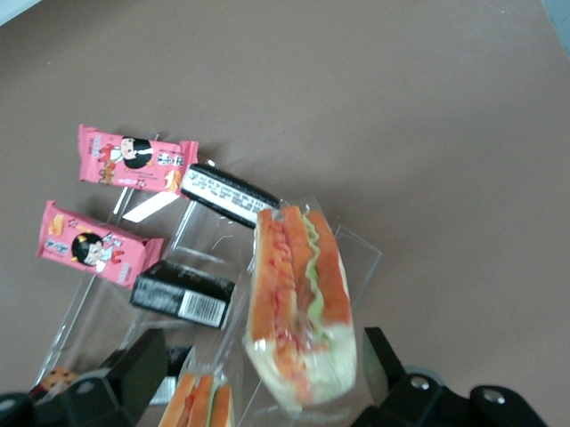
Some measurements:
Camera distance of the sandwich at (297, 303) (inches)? Approximately 6.6 in.
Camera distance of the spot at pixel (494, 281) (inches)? Approximately 16.4 in.
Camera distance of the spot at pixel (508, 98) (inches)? Approximately 15.7 in.
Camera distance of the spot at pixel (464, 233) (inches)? Approximately 16.2 in.
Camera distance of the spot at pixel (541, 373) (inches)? Approximately 16.9 in.
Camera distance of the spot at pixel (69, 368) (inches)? Approximately 16.2 in.
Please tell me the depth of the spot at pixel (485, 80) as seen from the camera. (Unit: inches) I'd say 15.6 in.
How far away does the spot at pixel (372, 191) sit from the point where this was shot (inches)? It's 15.9 in away.
